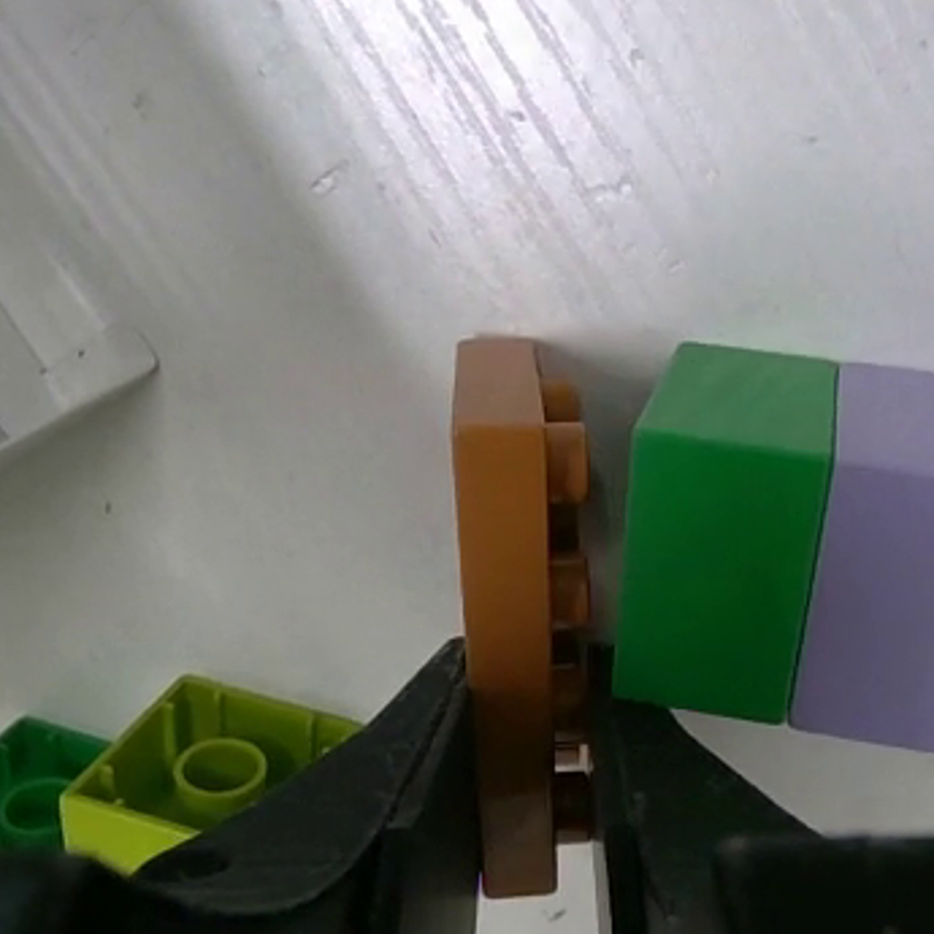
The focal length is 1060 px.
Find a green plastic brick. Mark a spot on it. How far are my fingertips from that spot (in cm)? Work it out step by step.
Where the fingertips would meet: pixel (534, 666), depth ≈ 14.9 cm
Green plastic brick: pixel (735, 434), depth ≈ 10.3 cm
Ahead = object depth - fingertip depth = 10.3 - 14.9 = -4.6 cm
Right of the fingertips ≈ 2.1 cm
Down from the fingertips ≈ -2.7 cm
Straight-line distance = √(ahead² + right² + down²) = √((-4.6)² + 2.1² + (-2.7)²) = 5.7 cm
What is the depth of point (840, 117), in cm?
11.4
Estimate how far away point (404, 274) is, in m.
0.134
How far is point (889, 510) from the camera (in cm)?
10.0
